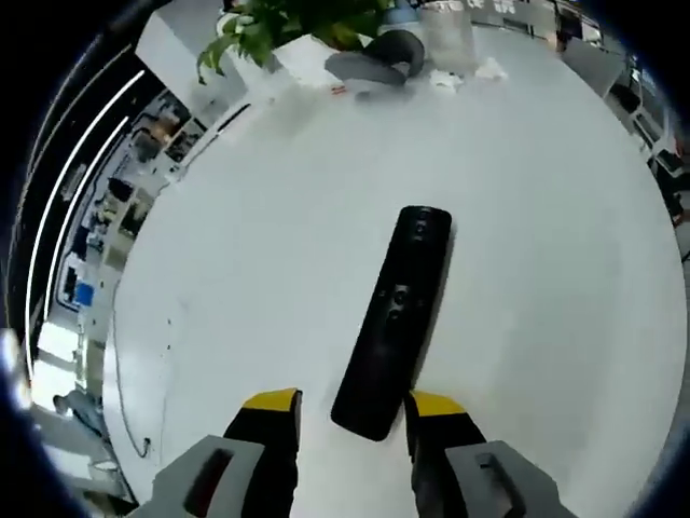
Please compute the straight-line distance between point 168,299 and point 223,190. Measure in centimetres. 18 centimeters
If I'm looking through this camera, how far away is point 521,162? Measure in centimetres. 15 centimeters
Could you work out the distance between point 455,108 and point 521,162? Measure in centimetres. 11 centimeters
